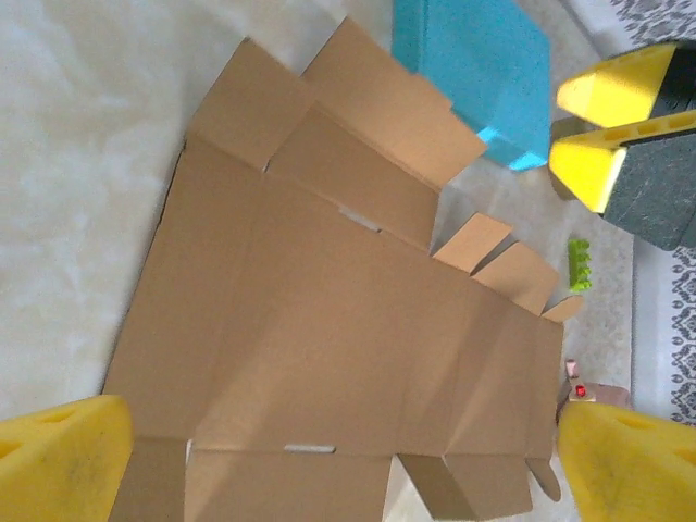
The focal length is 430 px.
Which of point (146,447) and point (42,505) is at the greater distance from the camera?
Point (146,447)
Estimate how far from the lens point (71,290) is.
~177 mm
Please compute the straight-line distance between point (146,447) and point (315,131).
~195 mm
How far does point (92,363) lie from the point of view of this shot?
~181 mm
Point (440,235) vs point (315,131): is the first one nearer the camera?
No
